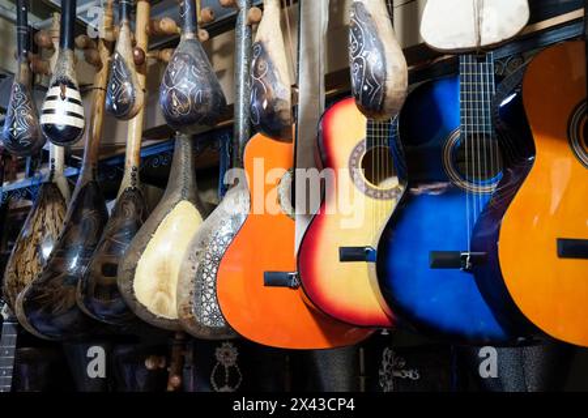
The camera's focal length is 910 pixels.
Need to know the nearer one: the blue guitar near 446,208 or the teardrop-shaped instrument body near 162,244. the blue guitar
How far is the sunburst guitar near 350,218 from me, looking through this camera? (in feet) about 6 feet
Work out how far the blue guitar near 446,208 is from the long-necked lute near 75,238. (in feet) about 3 feet
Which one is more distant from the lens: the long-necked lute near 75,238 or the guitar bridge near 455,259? the long-necked lute
